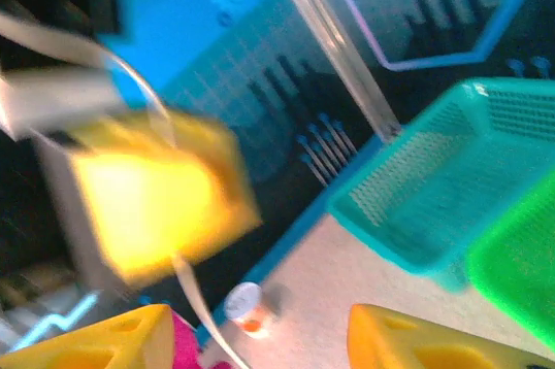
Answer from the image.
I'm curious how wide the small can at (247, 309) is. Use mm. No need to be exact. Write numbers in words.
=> sixty-four millimetres
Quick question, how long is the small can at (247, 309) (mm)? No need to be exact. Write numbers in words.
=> ninety-four millimetres
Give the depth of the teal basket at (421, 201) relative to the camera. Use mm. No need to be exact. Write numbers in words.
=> six hundred ninety-six millimetres
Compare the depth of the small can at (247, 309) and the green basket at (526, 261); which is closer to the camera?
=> the green basket
